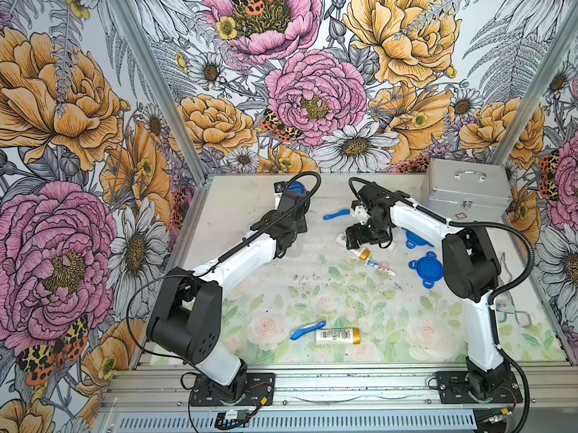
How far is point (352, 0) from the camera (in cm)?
80.4
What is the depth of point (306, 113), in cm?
105.9
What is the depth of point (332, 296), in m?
0.916
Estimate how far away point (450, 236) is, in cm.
57.7
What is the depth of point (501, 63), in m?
0.932
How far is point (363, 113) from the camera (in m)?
1.058
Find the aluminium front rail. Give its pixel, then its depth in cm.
(387, 402), 74.7 cm
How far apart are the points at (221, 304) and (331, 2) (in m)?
0.792
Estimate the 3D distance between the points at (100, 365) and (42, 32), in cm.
74.1
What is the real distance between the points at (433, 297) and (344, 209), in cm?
42.3
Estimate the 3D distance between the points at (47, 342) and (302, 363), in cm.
54.3
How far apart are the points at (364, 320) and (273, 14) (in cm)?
88.9
